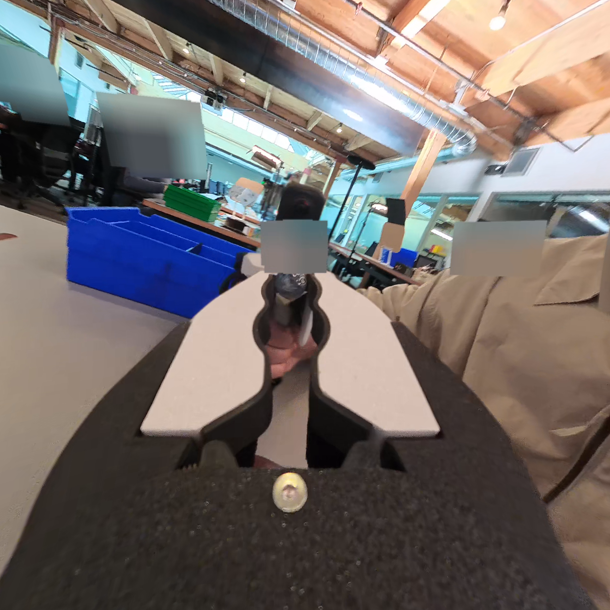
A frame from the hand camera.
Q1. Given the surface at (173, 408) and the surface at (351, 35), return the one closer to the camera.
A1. surface at (173, 408)

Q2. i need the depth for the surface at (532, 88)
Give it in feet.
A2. 11.1

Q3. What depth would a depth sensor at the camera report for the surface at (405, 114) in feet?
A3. 11.8

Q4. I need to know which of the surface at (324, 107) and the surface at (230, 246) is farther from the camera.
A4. surface at (324, 107)

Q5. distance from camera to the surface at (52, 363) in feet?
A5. 0.8

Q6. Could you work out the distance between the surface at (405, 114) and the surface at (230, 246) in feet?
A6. 13.3

